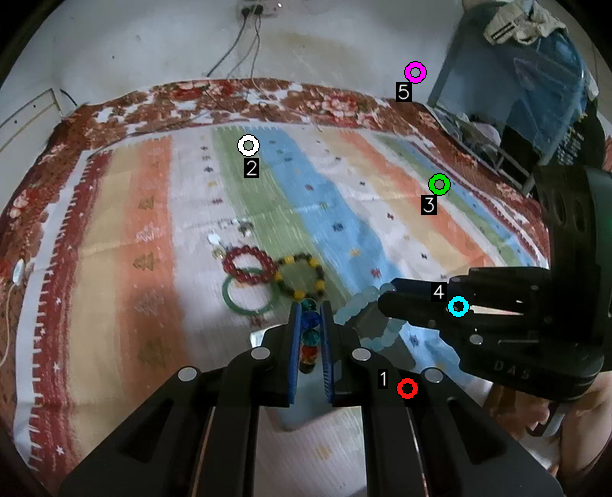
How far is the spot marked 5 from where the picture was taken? around 102.0 centimeters
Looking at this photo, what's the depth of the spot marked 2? around 56.2 centimeters
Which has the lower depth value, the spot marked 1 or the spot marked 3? the spot marked 1
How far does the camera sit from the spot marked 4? around 11.1 centimeters
